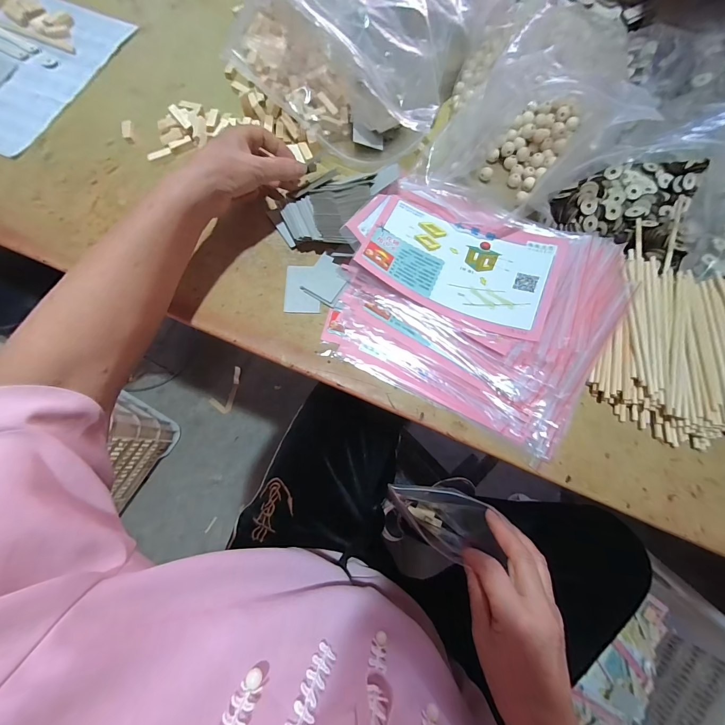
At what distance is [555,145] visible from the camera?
409 mm

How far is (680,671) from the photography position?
701mm

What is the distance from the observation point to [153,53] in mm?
485

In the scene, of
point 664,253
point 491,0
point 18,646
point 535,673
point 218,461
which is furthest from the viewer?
point 218,461

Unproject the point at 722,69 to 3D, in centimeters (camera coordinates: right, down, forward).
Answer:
(42.6, -34.6, 38.7)

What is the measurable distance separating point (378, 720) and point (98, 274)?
371mm

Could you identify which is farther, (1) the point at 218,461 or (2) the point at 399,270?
(1) the point at 218,461

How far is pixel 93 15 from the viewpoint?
0.497 m

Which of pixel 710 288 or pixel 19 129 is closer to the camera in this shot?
pixel 710 288

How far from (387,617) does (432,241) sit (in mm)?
400

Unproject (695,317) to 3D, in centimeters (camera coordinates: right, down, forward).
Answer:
(34.5, -4.7, 33.9)

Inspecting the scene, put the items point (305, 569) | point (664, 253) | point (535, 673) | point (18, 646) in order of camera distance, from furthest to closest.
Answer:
point (664, 253), point (305, 569), point (535, 673), point (18, 646)

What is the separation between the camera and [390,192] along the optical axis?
40.2 cm

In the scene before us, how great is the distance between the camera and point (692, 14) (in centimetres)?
45.2

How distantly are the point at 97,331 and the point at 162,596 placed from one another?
203mm

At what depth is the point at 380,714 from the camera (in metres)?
0.206

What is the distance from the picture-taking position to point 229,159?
32.0cm

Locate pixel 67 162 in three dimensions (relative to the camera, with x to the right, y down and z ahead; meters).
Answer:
(-0.390, -0.264, 0.432)

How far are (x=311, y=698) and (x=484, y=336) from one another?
32.8 cm

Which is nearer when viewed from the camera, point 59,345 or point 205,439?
point 59,345

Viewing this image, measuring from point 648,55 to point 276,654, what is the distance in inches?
29.56

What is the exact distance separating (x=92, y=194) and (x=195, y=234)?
0.224 m

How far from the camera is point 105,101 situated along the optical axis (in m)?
0.456
